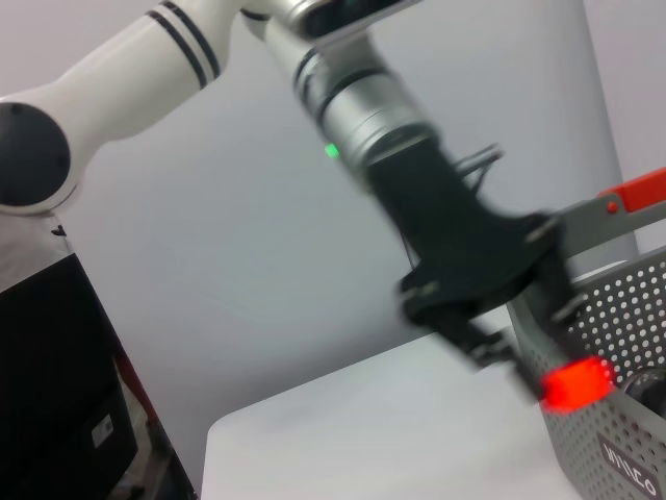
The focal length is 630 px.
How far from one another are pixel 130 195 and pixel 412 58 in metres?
0.37

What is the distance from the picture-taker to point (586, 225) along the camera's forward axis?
50.5 centimetres

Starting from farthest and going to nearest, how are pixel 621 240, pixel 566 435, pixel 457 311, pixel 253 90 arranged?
pixel 621 240 > pixel 253 90 > pixel 566 435 > pixel 457 311

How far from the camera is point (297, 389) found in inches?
31.12

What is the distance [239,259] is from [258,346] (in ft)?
0.40

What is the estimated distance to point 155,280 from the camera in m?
0.80

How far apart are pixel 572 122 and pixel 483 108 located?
0.385 ft

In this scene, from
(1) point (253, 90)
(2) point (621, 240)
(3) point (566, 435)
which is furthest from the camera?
(2) point (621, 240)

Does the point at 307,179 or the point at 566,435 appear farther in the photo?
the point at 307,179

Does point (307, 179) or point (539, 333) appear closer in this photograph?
point (539, 333)

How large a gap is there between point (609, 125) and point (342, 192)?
0.34 m

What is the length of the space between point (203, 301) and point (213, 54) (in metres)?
0.42

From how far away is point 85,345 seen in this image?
0.91m

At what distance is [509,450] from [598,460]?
0.554 ft

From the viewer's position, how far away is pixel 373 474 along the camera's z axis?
58.4 centimetres

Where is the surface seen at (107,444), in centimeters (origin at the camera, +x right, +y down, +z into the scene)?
(-34.7, 28.5, 95.4)

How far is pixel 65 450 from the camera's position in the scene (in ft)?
2.84

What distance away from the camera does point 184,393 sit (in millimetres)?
847

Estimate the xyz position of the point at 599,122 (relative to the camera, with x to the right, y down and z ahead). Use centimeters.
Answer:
(32.5, -16.4, 79.3)

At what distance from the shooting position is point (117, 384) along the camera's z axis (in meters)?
0.98

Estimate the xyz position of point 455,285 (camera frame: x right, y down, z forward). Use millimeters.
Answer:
(65, 18, 354)

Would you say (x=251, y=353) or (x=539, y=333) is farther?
(x=251, y=353)

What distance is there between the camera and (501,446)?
56.0cm
